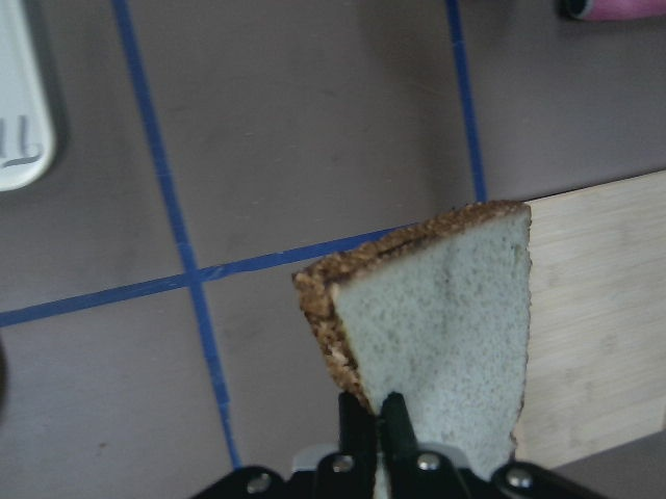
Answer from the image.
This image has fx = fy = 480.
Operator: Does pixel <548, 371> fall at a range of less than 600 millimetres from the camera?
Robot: yes
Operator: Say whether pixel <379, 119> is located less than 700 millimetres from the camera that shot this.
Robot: yes
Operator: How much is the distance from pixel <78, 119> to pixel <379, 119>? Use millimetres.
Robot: The estimated distance from pixel <379, 119> to pixel <78, 119> is 210 millimetres.
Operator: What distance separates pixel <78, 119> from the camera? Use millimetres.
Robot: In camera coordinates, pixel <78, 119> has a depth of 324 millimetres.
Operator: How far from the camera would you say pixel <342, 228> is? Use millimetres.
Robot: From the lens, pixel <342, 228> is about 372 millimetres away.
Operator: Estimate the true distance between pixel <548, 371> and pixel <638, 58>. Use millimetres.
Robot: As the crow flies, pixel <548, 371> to pixel <638, 58> is 274 millimetres.
